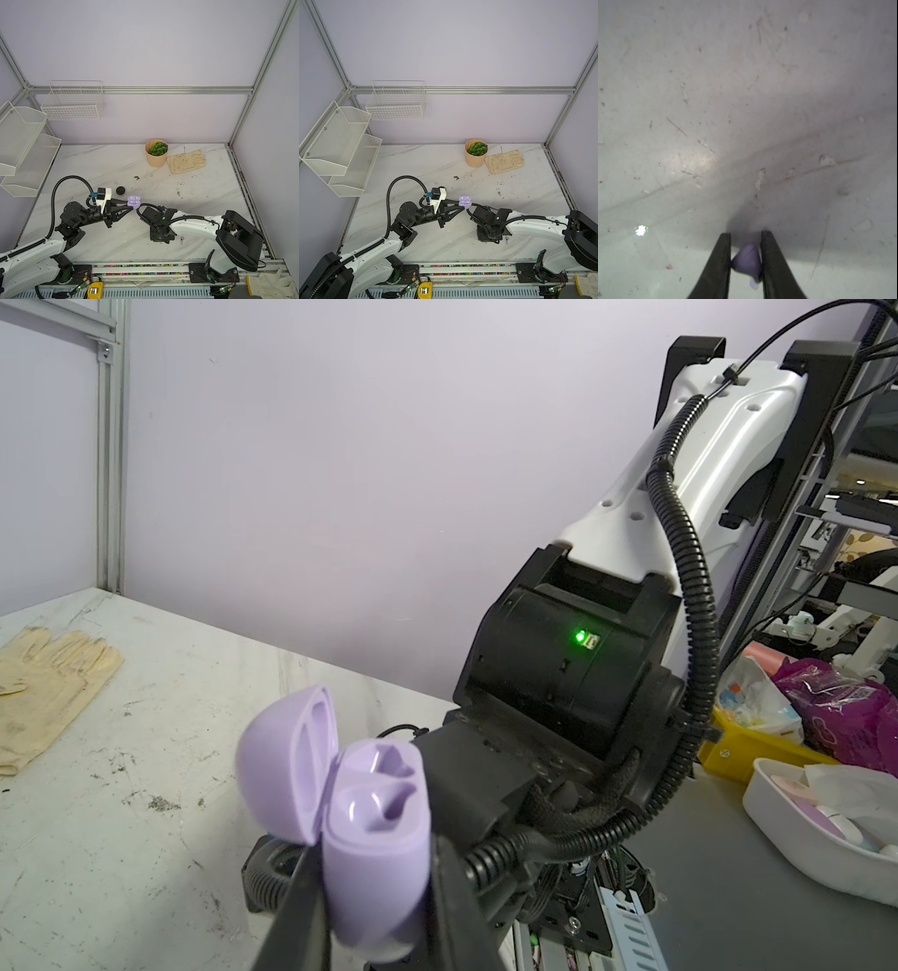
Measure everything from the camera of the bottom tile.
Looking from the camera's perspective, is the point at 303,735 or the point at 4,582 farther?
the point at 4,582

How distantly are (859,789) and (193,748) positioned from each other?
84.5 centimetres

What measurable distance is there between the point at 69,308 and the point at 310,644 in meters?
0.57

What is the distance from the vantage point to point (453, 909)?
0.247ft

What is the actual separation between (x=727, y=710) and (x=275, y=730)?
83.6cm

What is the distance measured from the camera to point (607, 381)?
62.6cm

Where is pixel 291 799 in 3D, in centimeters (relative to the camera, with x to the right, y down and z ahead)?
(-2.9, 2.8, 7.7)

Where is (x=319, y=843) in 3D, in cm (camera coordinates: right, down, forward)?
(-2.6, 3.8, 8.5)

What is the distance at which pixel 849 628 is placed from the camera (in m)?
1.11

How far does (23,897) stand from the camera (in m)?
0.27

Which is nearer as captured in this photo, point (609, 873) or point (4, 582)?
point (609, 873)

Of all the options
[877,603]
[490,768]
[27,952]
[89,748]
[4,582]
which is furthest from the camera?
[877,603]

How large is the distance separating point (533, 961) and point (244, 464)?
706 millimetres

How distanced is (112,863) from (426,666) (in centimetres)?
52.6

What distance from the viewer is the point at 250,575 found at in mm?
727

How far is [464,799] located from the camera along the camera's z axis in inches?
5.82

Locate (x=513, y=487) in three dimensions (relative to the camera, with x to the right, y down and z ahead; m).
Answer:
(0.092, -0.209, 0.673)

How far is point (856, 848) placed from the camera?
0.57 metres

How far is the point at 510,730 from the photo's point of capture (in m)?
0.21

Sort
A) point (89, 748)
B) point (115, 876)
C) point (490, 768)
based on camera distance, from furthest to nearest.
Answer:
point (89, 748) → point (115, 876) → point (490, 768)

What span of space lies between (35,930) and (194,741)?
207mm

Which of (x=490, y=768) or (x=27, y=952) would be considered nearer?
(x=490, y=768)

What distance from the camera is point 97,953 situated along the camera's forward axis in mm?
261
